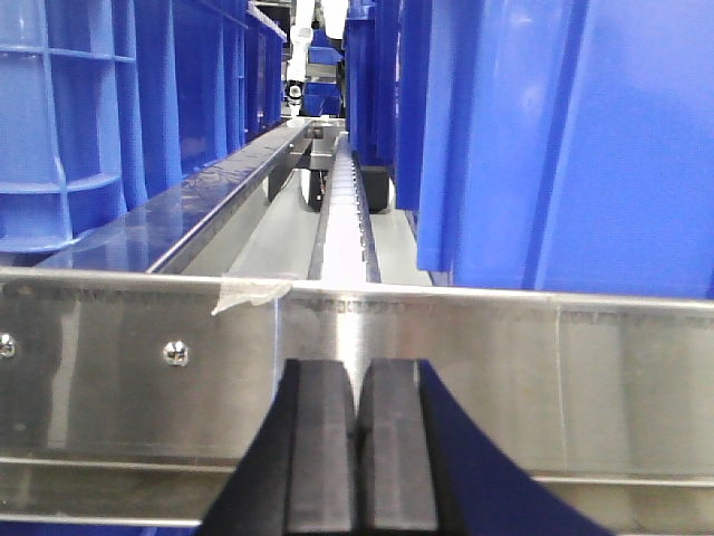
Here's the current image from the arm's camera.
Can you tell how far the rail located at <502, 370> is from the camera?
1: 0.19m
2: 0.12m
1
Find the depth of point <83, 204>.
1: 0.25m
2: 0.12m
1
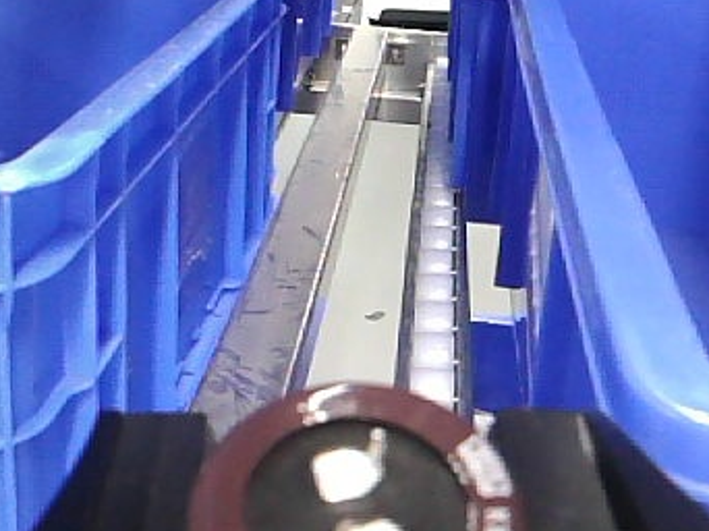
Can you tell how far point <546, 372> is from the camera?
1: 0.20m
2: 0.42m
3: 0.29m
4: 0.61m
3
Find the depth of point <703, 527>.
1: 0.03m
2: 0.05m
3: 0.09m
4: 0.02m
3
